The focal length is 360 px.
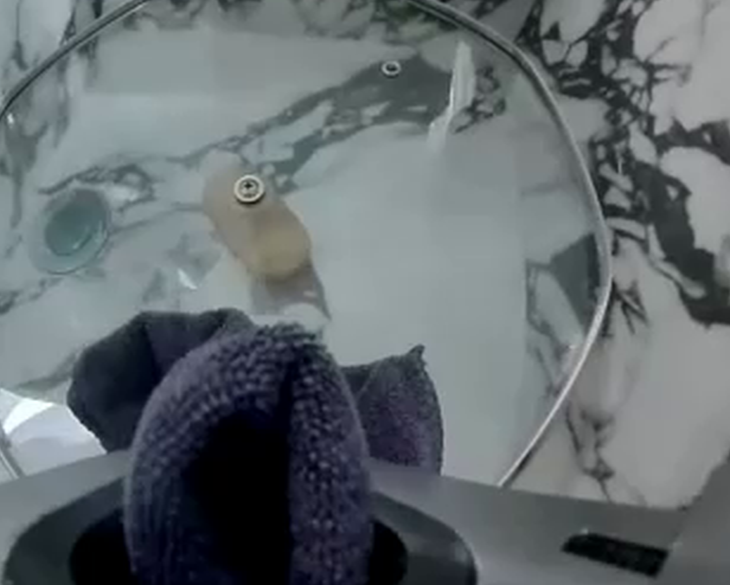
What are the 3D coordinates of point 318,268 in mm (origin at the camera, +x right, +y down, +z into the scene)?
(-24, -12, 190)

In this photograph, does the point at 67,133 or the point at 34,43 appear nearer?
the point at 34,43

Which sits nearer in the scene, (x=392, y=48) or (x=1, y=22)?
(x=1, y=22)

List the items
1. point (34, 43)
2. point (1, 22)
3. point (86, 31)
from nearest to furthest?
point (1, 22)
point (34, 43)
point (86, 31)

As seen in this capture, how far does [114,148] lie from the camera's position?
0.600ft

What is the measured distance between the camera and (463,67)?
256 millimetres

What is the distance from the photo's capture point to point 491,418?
183mm

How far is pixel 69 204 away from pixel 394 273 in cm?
20.2

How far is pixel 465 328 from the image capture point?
195 millimetres

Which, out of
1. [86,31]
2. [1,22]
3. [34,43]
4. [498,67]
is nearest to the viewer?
[1,22]

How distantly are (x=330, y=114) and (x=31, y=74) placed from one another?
0.647 feet

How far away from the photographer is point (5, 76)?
0.110 m

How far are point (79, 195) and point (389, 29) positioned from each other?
0.252 meters

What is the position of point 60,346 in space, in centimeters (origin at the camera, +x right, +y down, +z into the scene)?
(-16.0, 3.4, 14.5)

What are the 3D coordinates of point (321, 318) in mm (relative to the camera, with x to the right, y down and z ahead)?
(-21, 13, 183)

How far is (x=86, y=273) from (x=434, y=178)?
215 mm

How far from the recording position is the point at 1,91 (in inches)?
4.34

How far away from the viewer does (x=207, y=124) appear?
7.94 inches

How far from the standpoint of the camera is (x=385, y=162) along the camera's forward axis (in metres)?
0.218

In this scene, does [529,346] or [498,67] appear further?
[498,67]

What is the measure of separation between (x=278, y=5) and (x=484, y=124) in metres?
0.169

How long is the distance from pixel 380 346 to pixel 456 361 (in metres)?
0.039

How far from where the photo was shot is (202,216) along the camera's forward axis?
0.602 feet
